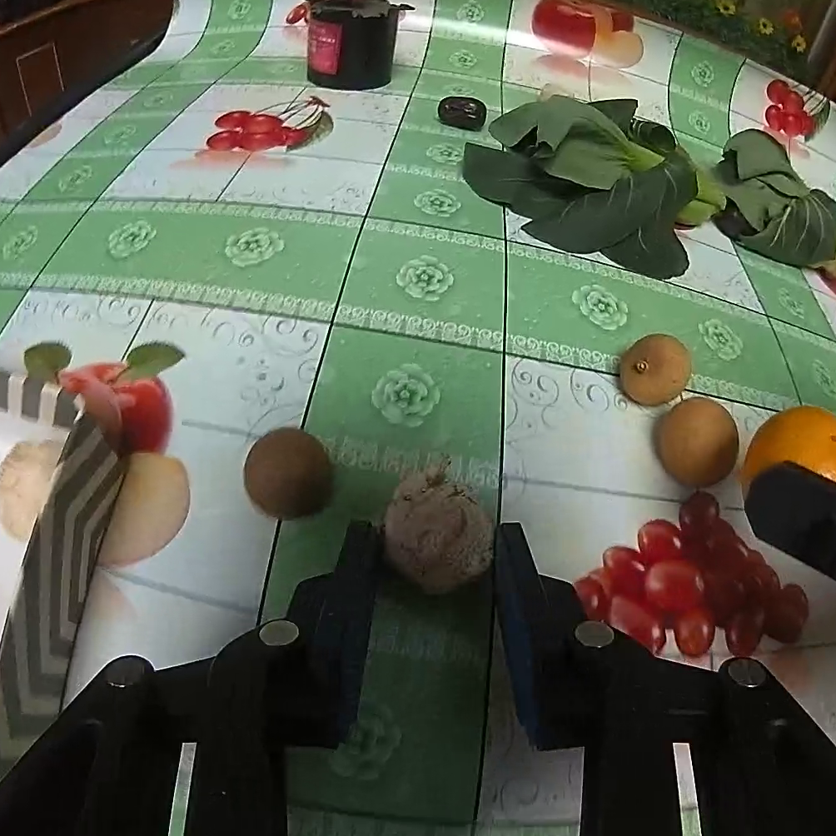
width (the kiwi @ [288, 469]): 22 mm
3D distance between the kiwi @ [288, 469] and the dark red fruit @ [658, 536]: 107 mm
larger camera distance the dark red fruit @ [658, 536] or the kiwi @ [288, 469]: the dark red fruit
